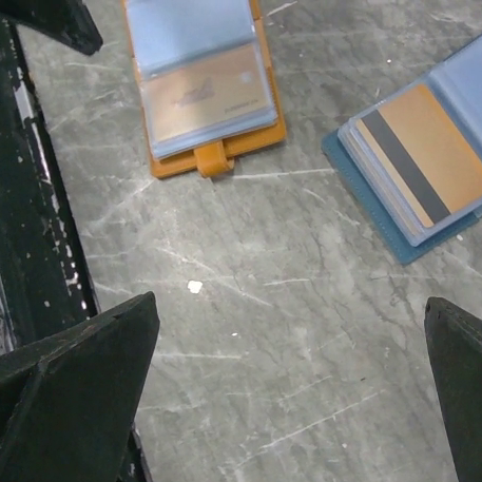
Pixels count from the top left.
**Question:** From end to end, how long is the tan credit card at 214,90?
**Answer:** Approx. 8.8 cm

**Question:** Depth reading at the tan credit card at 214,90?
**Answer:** Approx. 32.7 cm

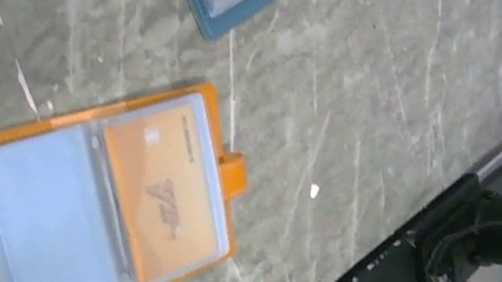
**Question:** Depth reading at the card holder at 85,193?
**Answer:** Approx. 29.3 cm

